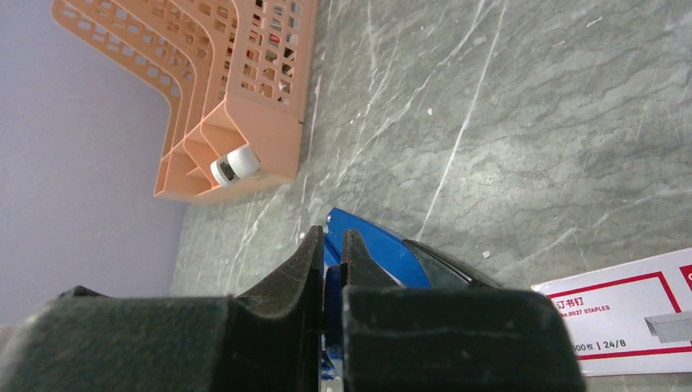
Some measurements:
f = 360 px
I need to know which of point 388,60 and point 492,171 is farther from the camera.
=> point 388,60
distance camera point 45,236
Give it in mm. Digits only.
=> 634
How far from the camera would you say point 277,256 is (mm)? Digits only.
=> 386
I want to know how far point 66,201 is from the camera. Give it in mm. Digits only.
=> 656
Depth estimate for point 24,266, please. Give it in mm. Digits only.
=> 614
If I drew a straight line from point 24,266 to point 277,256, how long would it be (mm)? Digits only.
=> 547
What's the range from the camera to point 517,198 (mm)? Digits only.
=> 187
